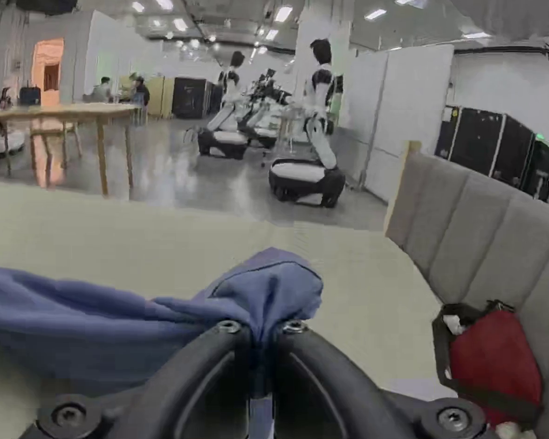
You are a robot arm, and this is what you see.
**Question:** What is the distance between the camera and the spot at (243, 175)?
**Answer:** From where the picture was taken, the spot at (243, 175) is about 303 centimeters away.

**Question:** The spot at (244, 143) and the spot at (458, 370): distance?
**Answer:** Taking depth into account, the spot at (244, 143) and the spot at (458, 370) are 356 centimeters apart.

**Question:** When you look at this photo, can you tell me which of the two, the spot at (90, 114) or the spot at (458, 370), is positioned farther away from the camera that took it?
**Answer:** As for the spot at (90, 114) and the spot at (458, 370), the farther away is the spot at (90, 114).

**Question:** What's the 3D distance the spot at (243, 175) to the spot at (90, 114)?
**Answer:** Going straight from the spot at (243, 175) to the spot at (90, 114) covers 188 centimeters.

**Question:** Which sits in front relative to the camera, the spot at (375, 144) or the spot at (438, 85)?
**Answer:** Of the spot at (375, 144) and the spot at (438, 85), the camera is closer to the spot at (438, 85).

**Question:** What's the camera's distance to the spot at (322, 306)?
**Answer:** Judging by eye, the spot at (322, 306) is 57 centimeters from the camera.

